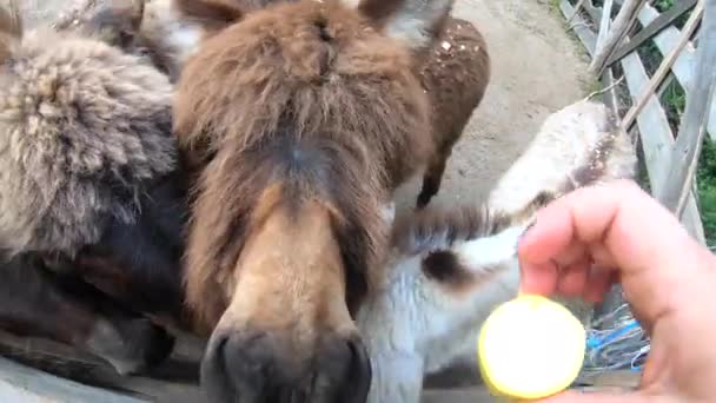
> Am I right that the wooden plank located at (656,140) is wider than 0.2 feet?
yes
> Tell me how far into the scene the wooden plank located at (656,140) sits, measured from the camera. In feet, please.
12.8
